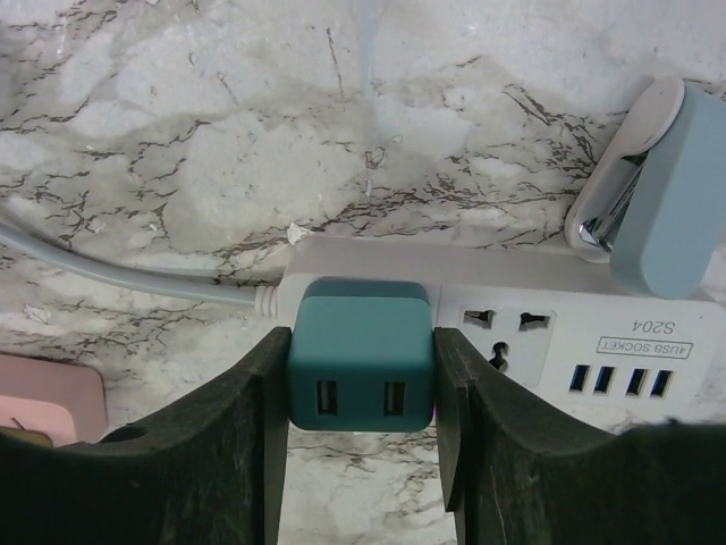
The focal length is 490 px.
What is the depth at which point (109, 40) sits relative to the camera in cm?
16.7

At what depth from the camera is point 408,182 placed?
0.181 metres

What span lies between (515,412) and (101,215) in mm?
178

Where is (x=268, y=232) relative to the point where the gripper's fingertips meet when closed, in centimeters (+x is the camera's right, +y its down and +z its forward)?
(-3.8, -3.5, 4.5)

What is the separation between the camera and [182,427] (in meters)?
0.077

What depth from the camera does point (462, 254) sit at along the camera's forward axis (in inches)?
7.29

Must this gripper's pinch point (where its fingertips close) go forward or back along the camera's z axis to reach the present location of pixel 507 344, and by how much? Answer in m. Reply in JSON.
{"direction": "forward", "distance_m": 0.025}

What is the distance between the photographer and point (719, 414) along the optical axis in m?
0.220

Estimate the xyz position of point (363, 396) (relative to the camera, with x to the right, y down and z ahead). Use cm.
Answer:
(0.0, 3.2, 12.8)

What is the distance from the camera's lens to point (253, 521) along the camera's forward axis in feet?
0.313

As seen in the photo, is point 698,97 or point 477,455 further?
point 698,97

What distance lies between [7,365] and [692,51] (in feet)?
0.966

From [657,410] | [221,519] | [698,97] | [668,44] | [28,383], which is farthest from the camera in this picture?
[28,383]

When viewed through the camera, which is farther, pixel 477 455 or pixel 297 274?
pixel 297 274

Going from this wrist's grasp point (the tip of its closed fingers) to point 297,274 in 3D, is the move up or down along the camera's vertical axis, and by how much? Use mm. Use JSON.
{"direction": "up", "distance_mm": 19}

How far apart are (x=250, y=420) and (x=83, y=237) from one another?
0.145m

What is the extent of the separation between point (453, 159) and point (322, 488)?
183 mm

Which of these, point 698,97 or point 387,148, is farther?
point 387,148

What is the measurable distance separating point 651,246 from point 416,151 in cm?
8.3

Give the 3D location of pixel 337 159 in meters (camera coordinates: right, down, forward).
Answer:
(-0.009, -0.041, 0.179)

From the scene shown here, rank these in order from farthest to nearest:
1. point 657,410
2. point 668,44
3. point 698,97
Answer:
point 657,410 > point 668,44 > point 698,97

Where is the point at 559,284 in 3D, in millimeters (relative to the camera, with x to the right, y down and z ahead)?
(69, 4, 169)

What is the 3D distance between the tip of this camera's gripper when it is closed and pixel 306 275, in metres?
0.035

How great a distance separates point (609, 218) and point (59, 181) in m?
0.203

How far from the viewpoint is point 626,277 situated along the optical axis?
0.470 feet

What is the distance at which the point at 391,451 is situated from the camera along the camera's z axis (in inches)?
9.57

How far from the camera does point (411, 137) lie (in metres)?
0.174
